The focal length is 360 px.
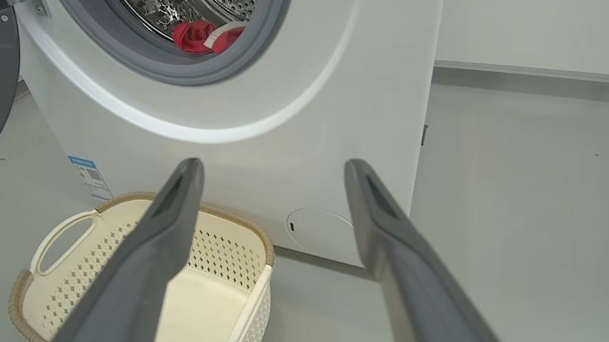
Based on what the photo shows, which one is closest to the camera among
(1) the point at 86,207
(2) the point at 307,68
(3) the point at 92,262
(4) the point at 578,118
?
(2) the point at 307,68

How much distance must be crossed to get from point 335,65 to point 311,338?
34.0cm

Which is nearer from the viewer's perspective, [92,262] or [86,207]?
[92,262]

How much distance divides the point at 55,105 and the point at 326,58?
1.362 feet

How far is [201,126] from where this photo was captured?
0.45 metres

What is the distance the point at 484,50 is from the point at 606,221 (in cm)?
45.0

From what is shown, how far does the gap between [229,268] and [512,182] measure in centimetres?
52.4

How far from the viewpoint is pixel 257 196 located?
1.579 ft

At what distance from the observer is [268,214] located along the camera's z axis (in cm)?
50.0

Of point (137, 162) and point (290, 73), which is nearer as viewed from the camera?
point (290, 73)

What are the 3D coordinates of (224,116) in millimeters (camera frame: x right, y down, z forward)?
(-99, -67, 432)

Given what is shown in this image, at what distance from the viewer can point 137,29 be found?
0.45m

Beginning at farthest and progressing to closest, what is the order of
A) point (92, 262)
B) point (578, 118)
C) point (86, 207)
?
point (578, 118) > point (86, 207) > point (92, 262)

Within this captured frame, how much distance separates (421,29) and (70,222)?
454mm

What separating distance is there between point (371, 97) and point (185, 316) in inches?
14.77

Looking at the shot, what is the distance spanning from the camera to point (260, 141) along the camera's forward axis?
418 mm

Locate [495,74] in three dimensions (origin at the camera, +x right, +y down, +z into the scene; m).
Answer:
(0.503, -0.257, 1.019)

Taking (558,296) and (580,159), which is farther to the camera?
(580,159)

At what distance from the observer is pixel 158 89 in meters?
0.44

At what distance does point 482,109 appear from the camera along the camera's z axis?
88.3cm

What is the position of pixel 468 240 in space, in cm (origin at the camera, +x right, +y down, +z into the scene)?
(24.8, 10.8, 58.9)

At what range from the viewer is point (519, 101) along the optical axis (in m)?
0.91

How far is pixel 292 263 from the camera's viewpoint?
56.0 cm
